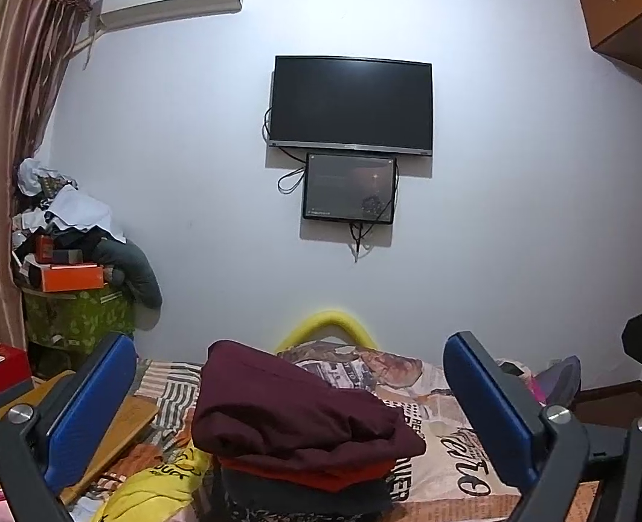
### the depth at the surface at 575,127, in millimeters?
1539 mm

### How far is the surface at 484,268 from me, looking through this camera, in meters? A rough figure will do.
1.66 m

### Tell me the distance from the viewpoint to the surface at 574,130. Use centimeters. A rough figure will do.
154 cm

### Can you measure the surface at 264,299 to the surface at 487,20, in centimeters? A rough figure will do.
183 cm

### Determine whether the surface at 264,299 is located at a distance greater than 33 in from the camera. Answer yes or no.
Yes

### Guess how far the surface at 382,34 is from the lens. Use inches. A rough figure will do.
60 in

